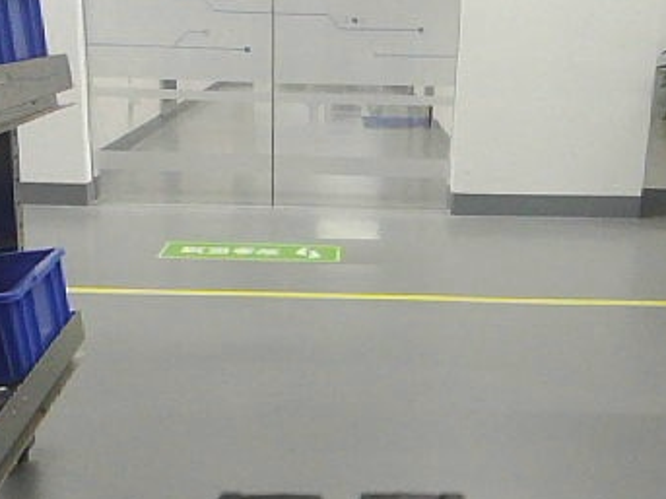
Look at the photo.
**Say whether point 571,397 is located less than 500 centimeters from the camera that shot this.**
yes

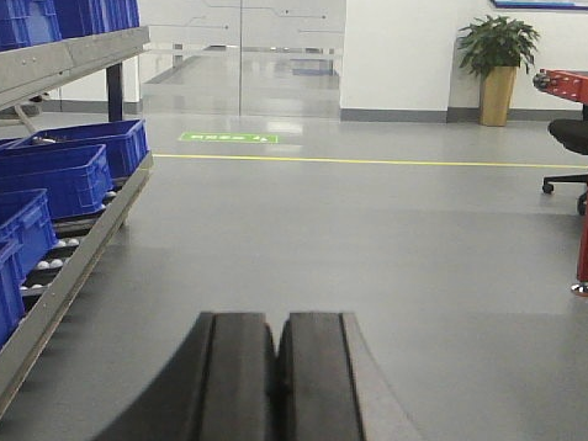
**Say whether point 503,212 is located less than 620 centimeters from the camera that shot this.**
yes

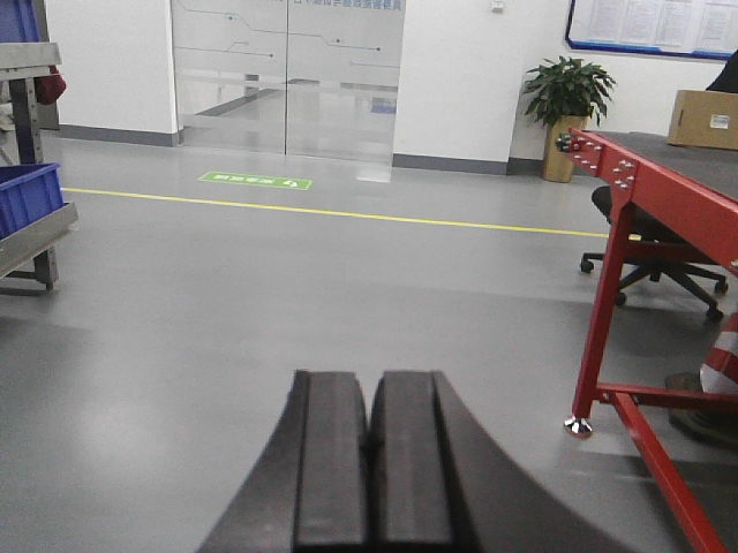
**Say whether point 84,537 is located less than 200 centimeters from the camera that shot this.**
yes

